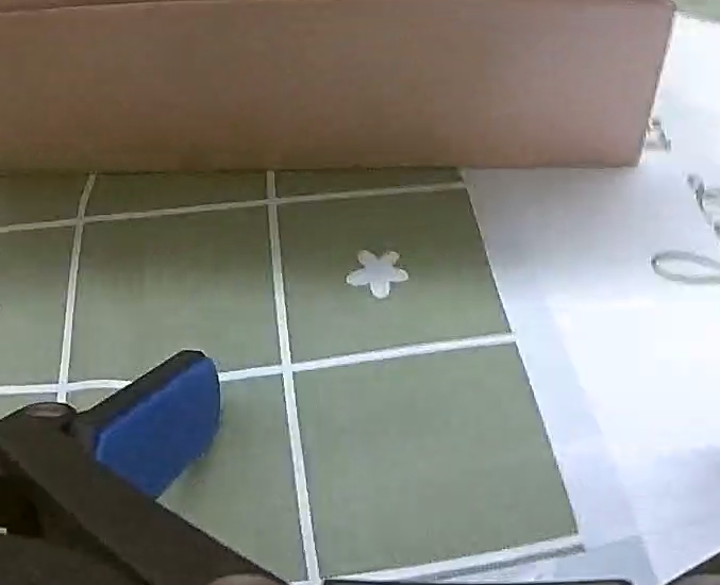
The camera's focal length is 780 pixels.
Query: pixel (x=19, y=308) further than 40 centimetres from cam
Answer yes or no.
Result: no
